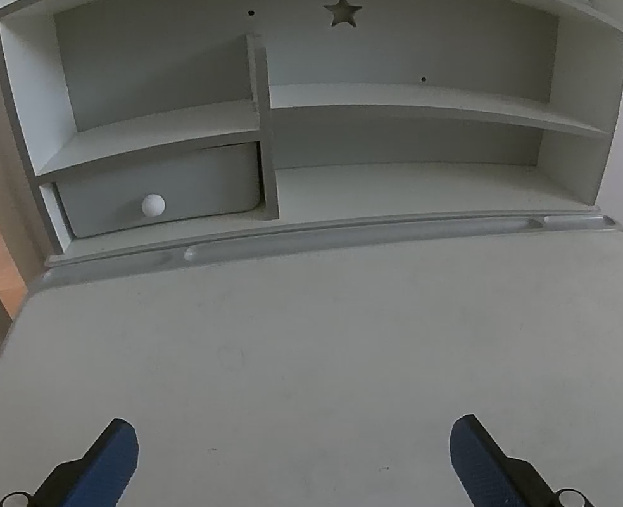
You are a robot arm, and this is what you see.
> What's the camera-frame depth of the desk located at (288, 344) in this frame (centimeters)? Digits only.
27.8
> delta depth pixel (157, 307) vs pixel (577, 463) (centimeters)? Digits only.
12.8
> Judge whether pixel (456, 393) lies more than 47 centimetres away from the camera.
No
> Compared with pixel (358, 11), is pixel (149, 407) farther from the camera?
No
